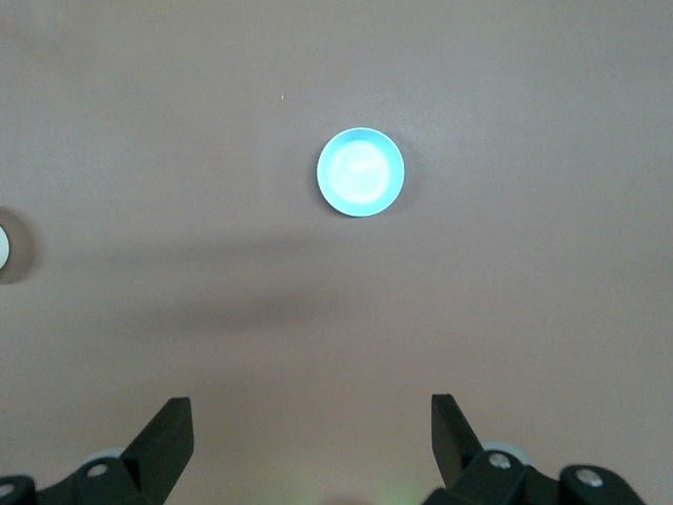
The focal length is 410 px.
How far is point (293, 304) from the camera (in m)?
0.635
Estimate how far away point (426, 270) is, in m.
0.624
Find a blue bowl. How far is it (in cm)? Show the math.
Location: (361, 163)
Edges: (360, 127), (360, 216)
Apparent size = 216 - 127 = 89 px
Actual size ≈ 12.3 cm
Depth = focal length * actual size / apparent size = 410 * 12.3 / 89 = 56.7 cm
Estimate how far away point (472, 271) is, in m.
0.624
